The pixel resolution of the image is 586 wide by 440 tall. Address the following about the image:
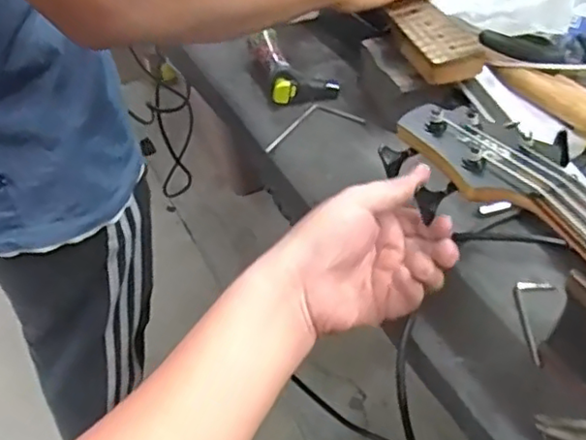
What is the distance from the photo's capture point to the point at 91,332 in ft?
2.575

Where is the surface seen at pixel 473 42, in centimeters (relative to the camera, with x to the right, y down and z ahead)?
(17.5, -17.3, 61.0)

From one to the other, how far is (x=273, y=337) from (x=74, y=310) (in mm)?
437

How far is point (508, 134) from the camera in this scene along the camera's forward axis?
484 millimetres

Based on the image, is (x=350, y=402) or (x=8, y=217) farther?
(x=350, y=402)

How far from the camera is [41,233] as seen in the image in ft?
1.998

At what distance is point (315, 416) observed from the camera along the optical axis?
47.92 inches

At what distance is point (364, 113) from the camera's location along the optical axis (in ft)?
2.195

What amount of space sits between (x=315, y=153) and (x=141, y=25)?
24.1 cm

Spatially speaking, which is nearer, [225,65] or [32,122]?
[32,122]

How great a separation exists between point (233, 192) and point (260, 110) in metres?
1.041

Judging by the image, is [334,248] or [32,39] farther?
[32,39]

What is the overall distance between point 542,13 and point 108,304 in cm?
56.9

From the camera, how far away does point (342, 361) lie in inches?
49.32

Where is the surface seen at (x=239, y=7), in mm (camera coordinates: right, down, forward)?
(-44, -176, 521)

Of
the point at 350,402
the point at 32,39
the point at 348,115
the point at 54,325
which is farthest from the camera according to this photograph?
the point at 350,402

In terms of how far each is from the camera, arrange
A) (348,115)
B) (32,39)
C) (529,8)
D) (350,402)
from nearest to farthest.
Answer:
(32,39)
(529,8)
(348,115)
(350,402)

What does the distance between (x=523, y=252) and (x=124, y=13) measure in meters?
0.363

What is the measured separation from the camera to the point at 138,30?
18.01 inches

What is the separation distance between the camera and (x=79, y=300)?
2.461ft

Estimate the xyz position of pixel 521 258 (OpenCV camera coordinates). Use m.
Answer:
(0.189, 0.032, 0.519)

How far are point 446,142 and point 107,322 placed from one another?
1.598 feet

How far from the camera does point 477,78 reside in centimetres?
62.1
